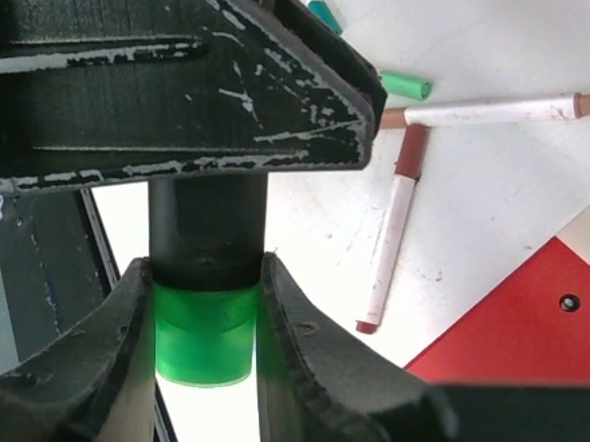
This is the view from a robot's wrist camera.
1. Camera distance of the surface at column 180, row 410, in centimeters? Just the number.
40.5
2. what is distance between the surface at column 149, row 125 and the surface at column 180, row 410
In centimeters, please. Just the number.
34.2
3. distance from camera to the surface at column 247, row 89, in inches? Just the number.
4.0
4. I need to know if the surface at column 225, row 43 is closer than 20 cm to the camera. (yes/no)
Yes.
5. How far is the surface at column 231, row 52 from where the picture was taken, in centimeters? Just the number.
9.8
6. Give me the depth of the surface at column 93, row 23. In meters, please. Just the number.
0.096
